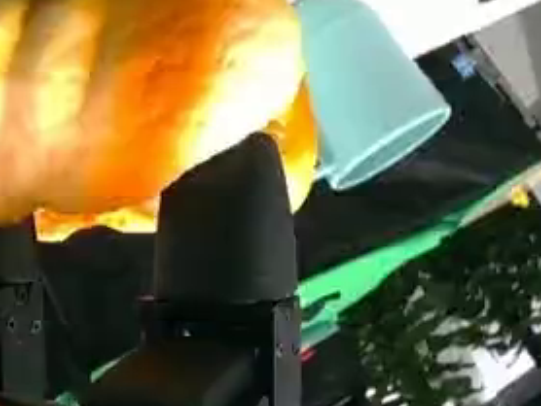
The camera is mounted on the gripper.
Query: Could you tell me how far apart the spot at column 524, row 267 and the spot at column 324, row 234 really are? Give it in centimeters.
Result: 377.8 cm.
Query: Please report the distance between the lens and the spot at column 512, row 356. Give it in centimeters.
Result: 443.4 cm.
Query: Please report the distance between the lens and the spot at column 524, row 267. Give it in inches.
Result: 174.8 in.
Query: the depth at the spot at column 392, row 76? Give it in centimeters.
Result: 41.7 cm.
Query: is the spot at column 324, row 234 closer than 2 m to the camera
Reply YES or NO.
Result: YES.
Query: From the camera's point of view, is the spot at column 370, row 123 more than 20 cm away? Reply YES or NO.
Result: YES.
